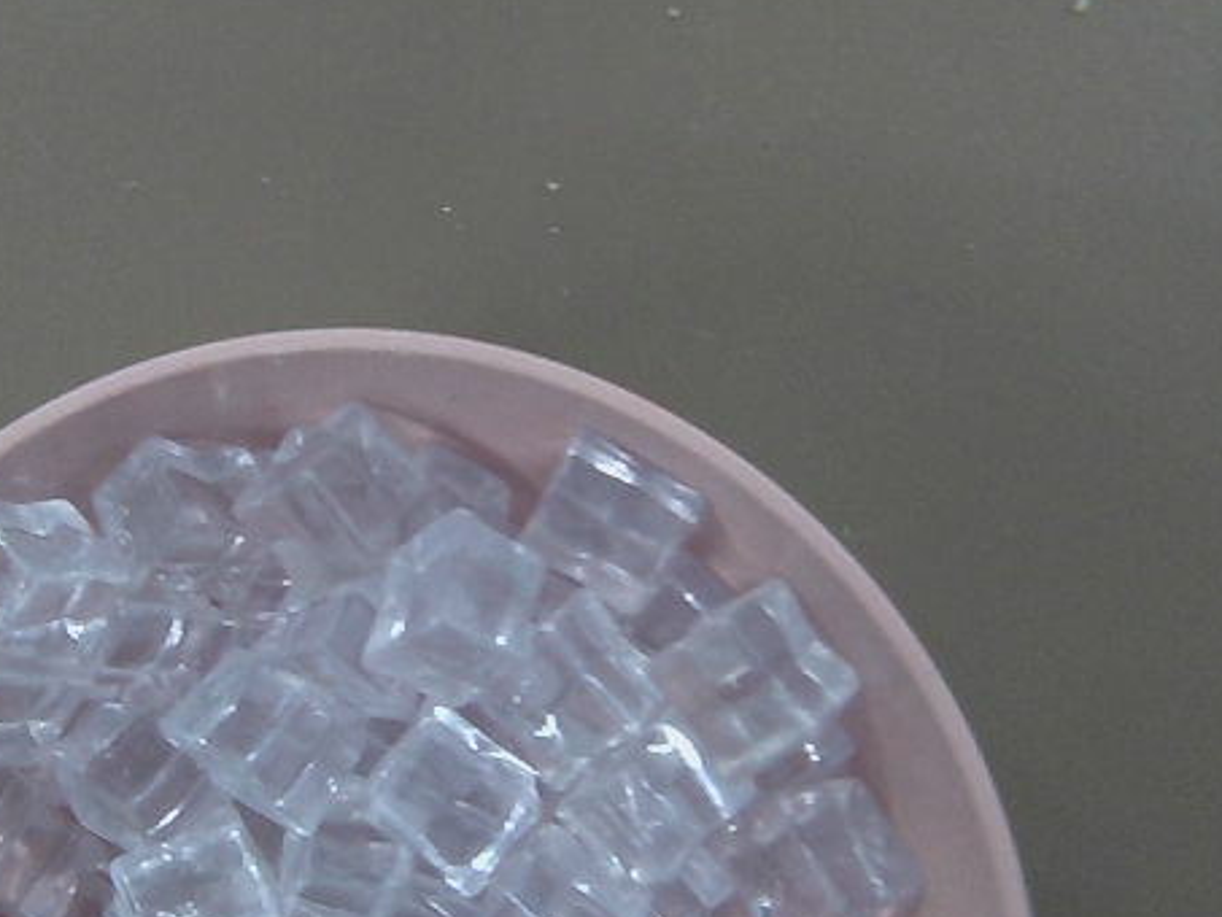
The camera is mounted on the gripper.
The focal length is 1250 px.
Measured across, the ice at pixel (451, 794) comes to 2.7 centimeters.
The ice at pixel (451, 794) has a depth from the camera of 21.7 centimeters.
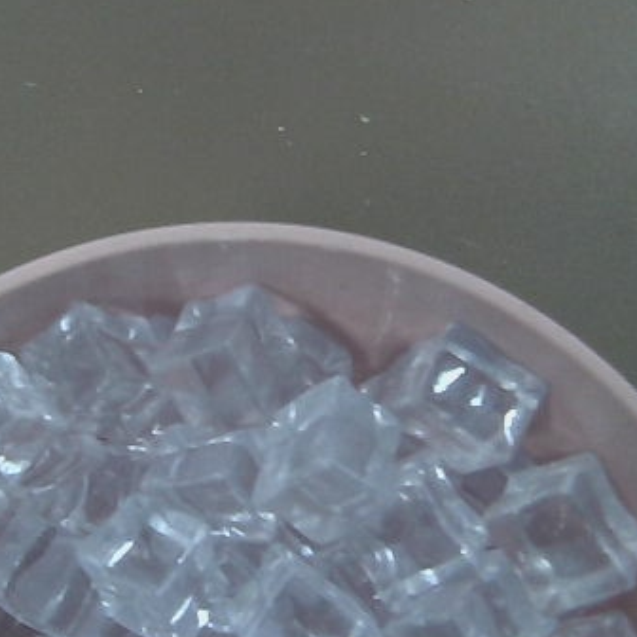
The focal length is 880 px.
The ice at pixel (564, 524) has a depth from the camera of 17.5 centimeters.
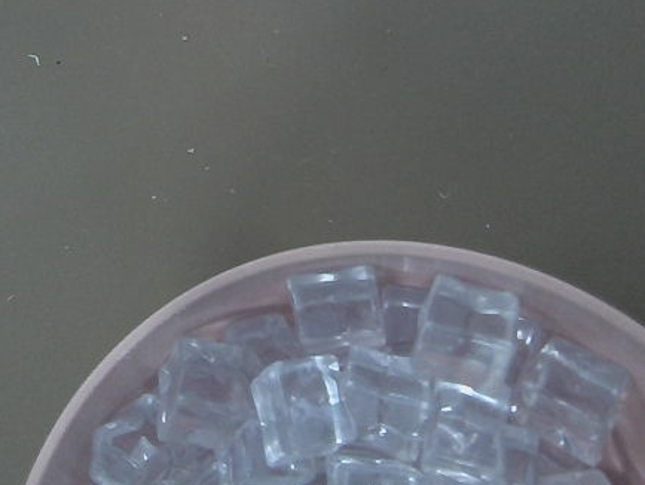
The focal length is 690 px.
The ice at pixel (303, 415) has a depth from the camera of 18.9 centimeters.
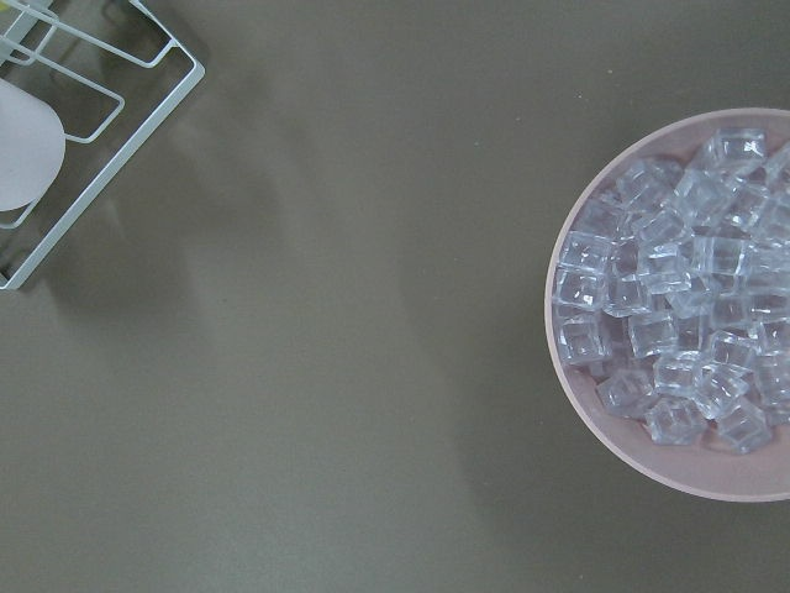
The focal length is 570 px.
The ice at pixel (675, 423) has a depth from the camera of 33.9 centimeters.
